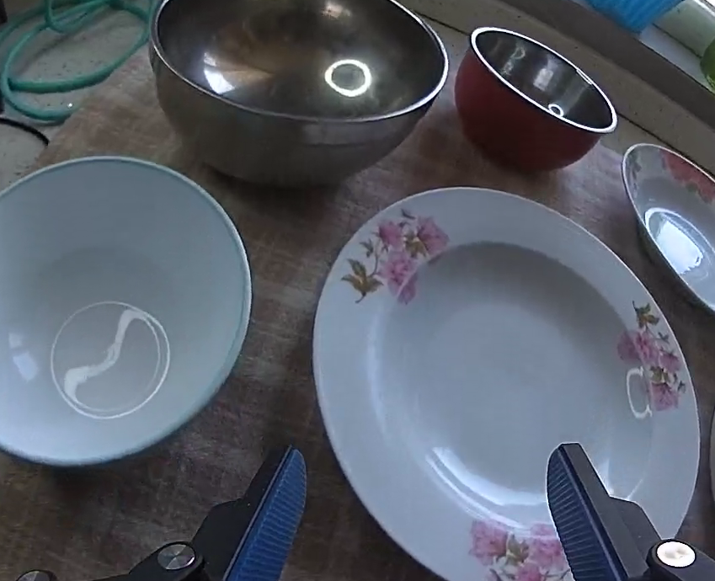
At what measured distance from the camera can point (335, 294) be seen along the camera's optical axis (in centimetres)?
20.4

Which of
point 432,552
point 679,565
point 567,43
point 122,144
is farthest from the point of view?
point 567,43

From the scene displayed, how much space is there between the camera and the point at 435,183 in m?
0.293

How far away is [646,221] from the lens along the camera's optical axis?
34.4 centimetres

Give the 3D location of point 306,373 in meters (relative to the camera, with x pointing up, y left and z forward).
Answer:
(-0.034, 0.022, 0.213)

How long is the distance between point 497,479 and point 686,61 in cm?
54.8

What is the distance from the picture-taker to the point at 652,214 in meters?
0.350

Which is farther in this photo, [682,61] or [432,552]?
[682,61]

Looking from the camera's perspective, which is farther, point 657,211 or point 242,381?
point 657,211

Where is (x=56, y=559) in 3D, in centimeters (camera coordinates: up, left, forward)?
(-9.5, 11.5, 14.9)

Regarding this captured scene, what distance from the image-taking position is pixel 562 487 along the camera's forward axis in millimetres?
96

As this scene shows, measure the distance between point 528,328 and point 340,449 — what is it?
0.127 metres

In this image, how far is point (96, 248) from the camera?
180 millimetres

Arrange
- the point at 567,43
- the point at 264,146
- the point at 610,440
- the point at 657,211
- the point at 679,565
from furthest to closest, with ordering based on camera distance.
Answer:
the point at 567,43
the point at 657,211
the point at 610,440
the point at 264,146
the point at 679,565

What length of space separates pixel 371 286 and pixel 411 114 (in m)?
0.074

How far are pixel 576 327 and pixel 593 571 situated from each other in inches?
7.88

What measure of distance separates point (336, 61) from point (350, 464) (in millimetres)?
210

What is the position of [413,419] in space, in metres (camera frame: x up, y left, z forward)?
(-0.051, -0.022, 0.199)

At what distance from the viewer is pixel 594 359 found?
0.249m

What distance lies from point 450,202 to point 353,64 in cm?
9.6

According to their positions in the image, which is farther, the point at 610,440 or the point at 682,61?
the point at 682,61

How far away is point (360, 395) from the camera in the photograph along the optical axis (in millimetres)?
187

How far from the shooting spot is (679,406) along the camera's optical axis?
0.228 m
